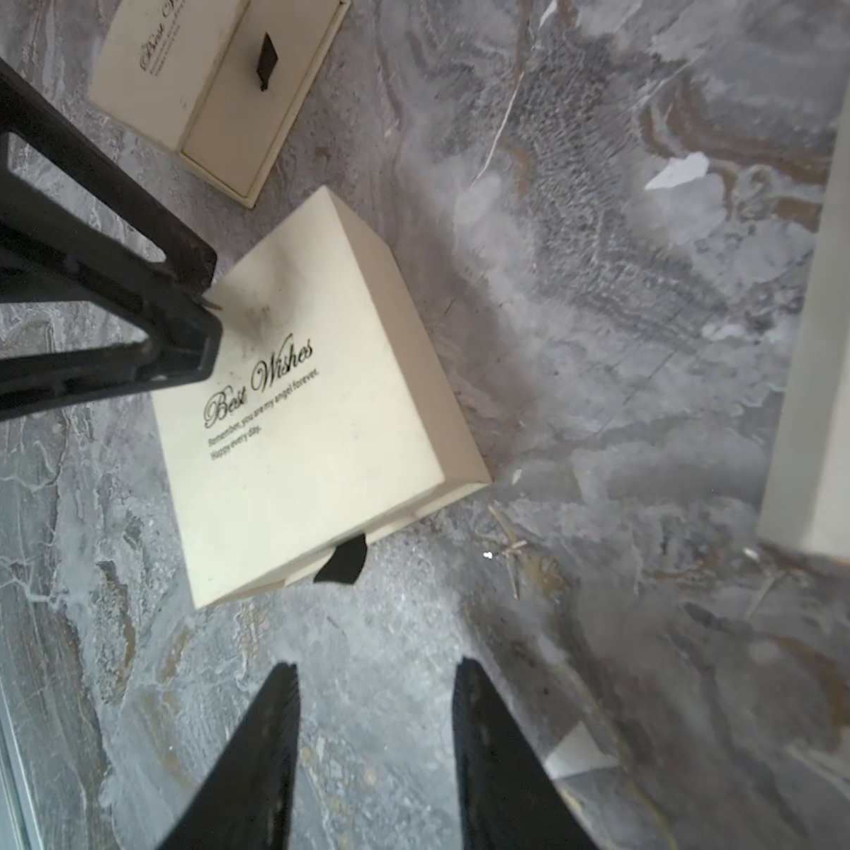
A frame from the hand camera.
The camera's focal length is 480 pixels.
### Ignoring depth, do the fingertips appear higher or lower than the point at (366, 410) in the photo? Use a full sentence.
The fingertips are lower in the photo.

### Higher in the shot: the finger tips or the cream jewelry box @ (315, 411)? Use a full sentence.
In the shot, the cream jewelry box @ (315, 411) appears higher than the finger tips.

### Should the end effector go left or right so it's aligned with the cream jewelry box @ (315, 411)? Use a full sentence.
With respect to the fingers, the cream jewelry box @ (315, 411) is located on the left.

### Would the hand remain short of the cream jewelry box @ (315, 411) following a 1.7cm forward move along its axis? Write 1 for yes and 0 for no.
1

